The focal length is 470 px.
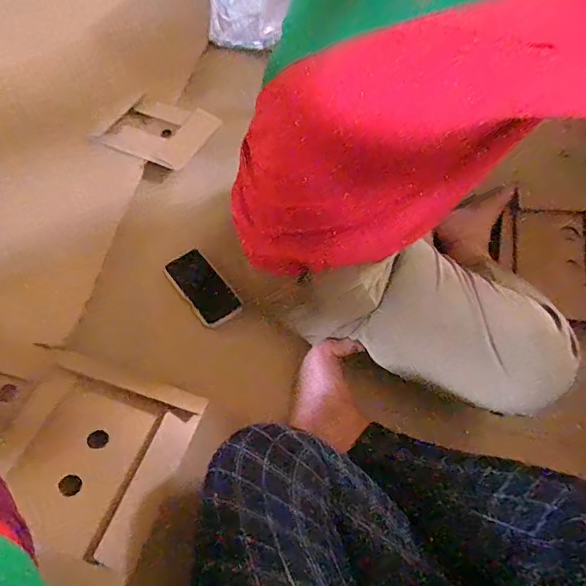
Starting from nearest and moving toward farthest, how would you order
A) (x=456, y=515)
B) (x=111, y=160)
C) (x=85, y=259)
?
(x=456, y=515)
(x=85, y=259)
(x=111, y=160)

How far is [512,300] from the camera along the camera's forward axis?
639 mm

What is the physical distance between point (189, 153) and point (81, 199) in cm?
24.9

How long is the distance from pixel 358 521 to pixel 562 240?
2.062 ft

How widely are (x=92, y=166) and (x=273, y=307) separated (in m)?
0.580

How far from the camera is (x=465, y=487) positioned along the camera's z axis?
56.9 cm

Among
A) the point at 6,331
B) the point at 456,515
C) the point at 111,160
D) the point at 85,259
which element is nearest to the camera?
the point at 456,515

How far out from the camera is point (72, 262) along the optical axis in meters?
0.892

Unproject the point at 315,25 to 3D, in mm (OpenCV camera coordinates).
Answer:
(27, -330, 606)

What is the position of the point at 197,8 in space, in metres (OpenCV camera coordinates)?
(-0.279, -0.814, 1.383)

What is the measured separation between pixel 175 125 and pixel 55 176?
0.947ft

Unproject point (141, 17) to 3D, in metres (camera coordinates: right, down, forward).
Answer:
(-0.442, -0.797, 1.384)

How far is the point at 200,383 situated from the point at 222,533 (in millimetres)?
282

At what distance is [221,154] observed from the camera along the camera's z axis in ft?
3.451

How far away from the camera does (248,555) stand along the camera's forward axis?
490 mm

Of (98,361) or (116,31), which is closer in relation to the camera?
(98,361)

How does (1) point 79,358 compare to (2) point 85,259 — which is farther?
(2) point 85,259

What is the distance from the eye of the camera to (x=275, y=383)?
75.2cm

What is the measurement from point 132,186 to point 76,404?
0.502m

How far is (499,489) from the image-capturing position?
55.6 cm

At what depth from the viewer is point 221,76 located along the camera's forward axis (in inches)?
50.70

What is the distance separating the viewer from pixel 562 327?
614mm

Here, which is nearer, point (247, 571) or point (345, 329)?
point (247, 571)
